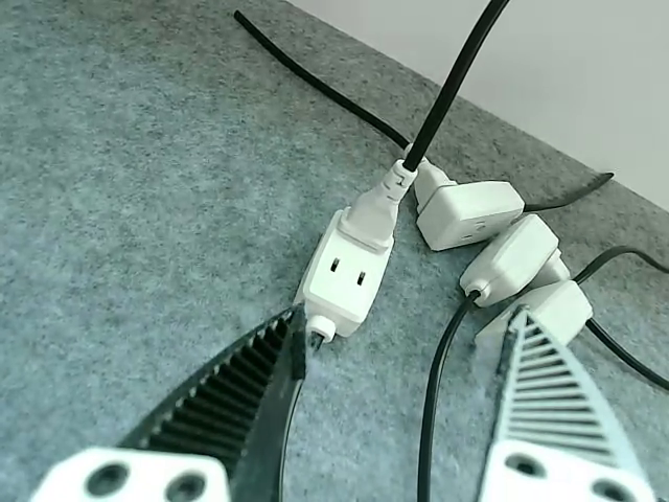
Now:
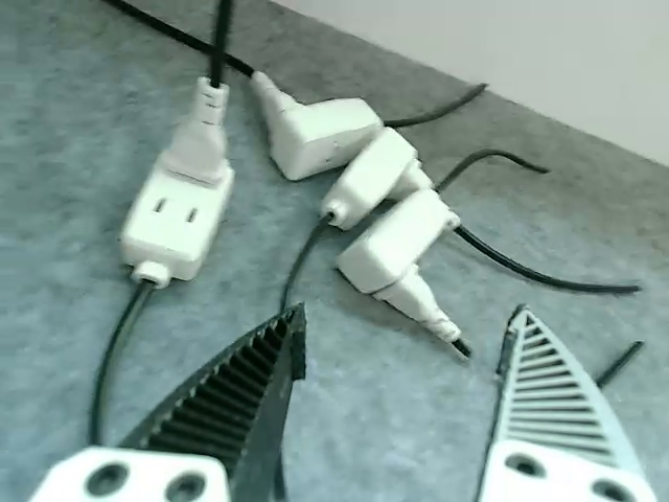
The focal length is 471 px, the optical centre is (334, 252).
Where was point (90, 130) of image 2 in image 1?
[266, 181]
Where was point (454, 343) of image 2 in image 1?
hidden
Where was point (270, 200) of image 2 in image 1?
[413, 266]
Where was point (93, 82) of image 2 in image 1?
[270, 136]
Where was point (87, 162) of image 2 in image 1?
[263, 211]
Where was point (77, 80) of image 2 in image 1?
[257, 133]
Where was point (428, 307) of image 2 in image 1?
hidden
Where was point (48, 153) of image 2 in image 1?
[233, 199]
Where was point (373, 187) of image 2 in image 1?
[521, 272]
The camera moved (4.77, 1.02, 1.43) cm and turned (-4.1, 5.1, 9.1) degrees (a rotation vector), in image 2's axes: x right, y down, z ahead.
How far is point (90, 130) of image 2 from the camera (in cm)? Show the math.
In image 1: (266, 181)
Lens distortion: small
Without the rotation = (266, 181) rotated by (4.1, -5.1, -9.1) degrees = (208, 160)
Parallax in x = 208 - 90 = 118 px
Pixels from centre = 208 - 334 = -126 px
Depth = (focal length × move right - pixels from centre × move ahead) / parallax = (471 × 4.77 - (-126) × 1.43) / 118 = (2246.67 - (-180.18)) / 118 = 2426.85 / 118 = 20.6 cm
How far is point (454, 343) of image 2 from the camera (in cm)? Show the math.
In image 1: hidden, so can't triangulate
Depth ≈ 20.6 cm
